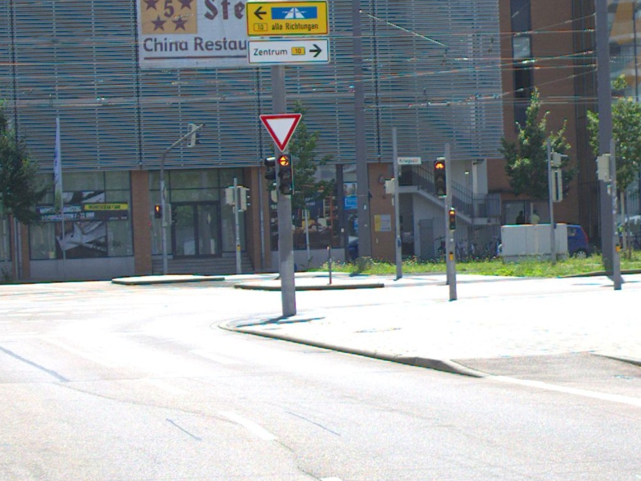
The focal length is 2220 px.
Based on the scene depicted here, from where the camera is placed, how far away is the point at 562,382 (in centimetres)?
2402

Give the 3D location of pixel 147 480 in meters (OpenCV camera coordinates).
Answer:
(-1.13, 1.55, 14.45)

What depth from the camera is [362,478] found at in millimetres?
14391

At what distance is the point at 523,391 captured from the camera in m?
22.6

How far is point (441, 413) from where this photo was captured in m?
19.9

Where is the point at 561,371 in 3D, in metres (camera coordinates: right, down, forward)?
(2.78, 1.49, 25.56)

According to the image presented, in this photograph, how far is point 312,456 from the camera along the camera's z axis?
52.3 feet

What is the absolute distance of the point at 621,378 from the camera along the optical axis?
2463 cm

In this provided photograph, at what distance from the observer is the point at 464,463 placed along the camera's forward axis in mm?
15225

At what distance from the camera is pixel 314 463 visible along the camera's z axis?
15415 millimetres

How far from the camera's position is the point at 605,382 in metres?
23.8
